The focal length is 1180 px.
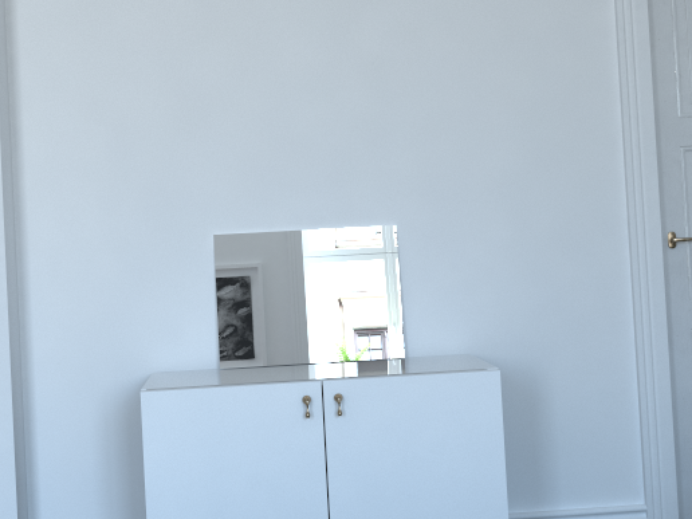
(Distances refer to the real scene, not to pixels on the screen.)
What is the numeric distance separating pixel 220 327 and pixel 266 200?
511 mm

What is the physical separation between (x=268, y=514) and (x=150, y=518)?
0.39 m

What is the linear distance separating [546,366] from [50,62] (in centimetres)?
222

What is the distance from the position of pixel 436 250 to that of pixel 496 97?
636mm

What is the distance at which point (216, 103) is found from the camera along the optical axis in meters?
4.46

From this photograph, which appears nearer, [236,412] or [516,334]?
[236,412]

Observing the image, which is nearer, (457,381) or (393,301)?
(457,381)

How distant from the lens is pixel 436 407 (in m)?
3.98

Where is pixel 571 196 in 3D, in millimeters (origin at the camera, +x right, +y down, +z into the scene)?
(873, -246, 4583)

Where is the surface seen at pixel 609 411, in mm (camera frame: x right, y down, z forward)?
(1014, 581, 4608)

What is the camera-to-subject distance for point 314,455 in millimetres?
3950

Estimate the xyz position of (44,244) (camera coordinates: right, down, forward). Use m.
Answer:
(-1.13, -0.06, 4.41)

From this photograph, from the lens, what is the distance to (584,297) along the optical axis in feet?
15.1

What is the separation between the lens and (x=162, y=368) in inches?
175

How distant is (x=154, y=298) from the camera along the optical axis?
175 inches

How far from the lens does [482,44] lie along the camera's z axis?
14.9ft

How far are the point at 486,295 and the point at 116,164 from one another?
150 centimetres

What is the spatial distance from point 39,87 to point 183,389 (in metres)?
1.34

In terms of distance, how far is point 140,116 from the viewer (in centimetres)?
443

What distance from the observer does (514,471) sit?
15.0 feet

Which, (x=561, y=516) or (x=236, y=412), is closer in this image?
(x=236, y=412)
